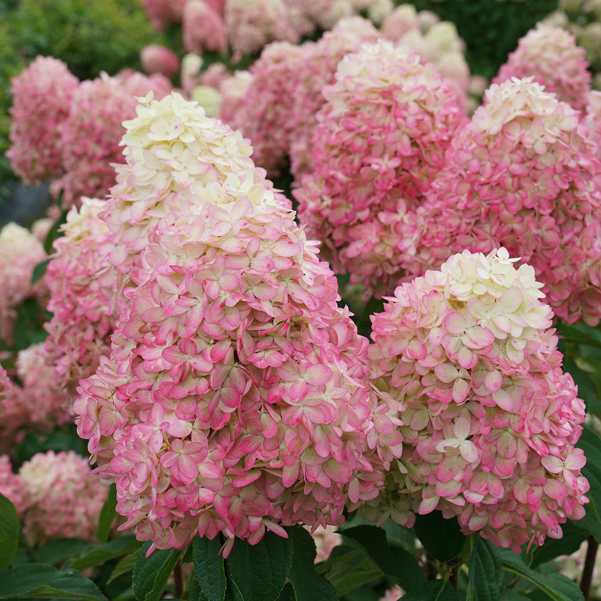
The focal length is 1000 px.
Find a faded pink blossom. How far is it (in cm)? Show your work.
Position in the image: (376, 159)
Opposite edges: (351, 282), (401, 46)
Apparent size = sqrt((401 - 351)^2 + (282 - 46)^2) = 241 px
True size: about 16.7 cm
Distance = focal length * true size / apparent size = 1000 * 16.7 / 241 = 69.3 cm
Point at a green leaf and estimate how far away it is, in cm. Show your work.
Position in the image: (387, 556)
Opposite edges: (350, 527), (421, 583)
Apparent size = sqrt((421 - 350)^2 + (583 - 527)^2) = 90 px
True size: about 5.4 cm
Distance = focal length * true size / apparent size = 1000 * 5.4 / 90 = 60.0 cm
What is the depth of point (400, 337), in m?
0.53
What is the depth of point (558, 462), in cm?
52.1
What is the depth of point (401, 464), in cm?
52.7
